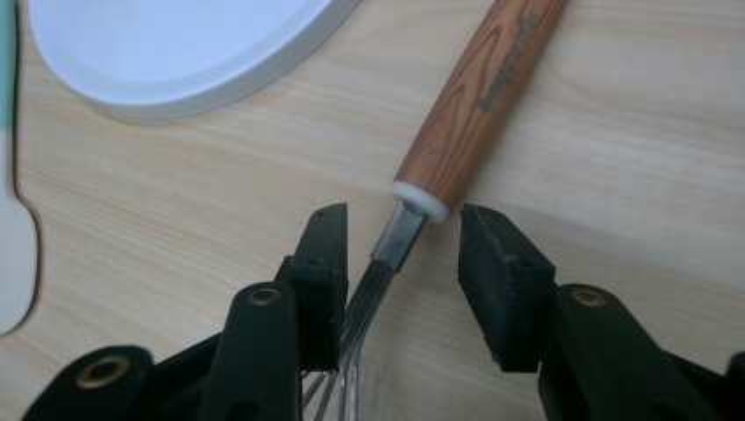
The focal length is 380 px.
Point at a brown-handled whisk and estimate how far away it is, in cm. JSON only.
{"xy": [461, 127], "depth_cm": 11.5}
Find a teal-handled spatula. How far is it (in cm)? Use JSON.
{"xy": [20, 251], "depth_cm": 18.3}
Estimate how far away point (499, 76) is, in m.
0.118
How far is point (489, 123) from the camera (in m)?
0.117
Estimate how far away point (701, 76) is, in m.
0.122
